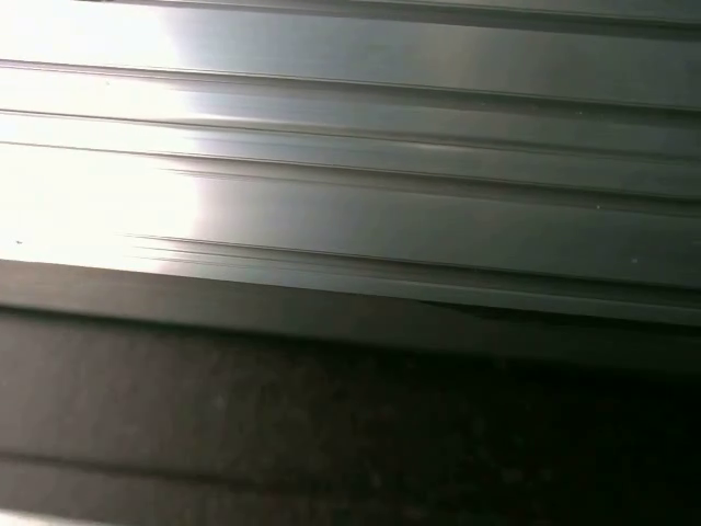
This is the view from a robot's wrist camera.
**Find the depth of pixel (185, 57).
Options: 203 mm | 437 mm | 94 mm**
203 mm

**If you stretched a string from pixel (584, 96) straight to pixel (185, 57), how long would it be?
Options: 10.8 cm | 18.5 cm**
18.5 cm

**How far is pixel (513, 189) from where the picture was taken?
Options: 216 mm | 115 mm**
216 mm

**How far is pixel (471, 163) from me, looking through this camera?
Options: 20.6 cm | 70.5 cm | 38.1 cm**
20.6 cm

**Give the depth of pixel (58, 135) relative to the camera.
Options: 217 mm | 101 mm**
217 mm

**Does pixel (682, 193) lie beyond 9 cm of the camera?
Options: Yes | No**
Yes

